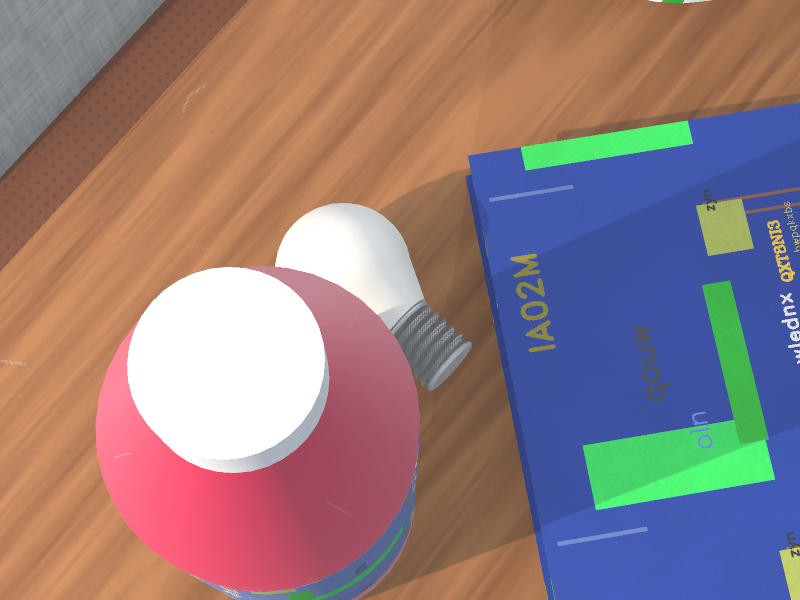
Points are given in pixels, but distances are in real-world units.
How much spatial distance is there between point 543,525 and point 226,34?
167 mm

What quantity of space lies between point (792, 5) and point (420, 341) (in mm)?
154

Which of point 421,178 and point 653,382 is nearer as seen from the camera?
point 653,382

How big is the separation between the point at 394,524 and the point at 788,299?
0.459 ft

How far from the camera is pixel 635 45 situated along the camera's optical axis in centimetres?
39.5

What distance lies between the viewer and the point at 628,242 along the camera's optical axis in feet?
1.188

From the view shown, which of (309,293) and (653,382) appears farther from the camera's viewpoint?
(653,382)

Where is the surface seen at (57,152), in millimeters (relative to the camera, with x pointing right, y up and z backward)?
(-265, 114, -1066)

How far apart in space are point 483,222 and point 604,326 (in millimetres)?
42

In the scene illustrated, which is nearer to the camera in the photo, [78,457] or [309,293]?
[309,293]

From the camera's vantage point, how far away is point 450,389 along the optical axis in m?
0.368

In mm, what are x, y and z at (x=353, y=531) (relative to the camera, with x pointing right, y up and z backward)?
(-8, -41, -245)

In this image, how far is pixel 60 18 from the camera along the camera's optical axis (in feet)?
3.230

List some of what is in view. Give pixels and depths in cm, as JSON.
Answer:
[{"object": "bottle", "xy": [263, 435], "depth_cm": 20.6}]

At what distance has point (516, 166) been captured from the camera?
368 mm

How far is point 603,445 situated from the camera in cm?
34.7

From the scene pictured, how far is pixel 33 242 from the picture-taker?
37.9cm

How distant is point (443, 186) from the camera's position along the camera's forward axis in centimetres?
38.3
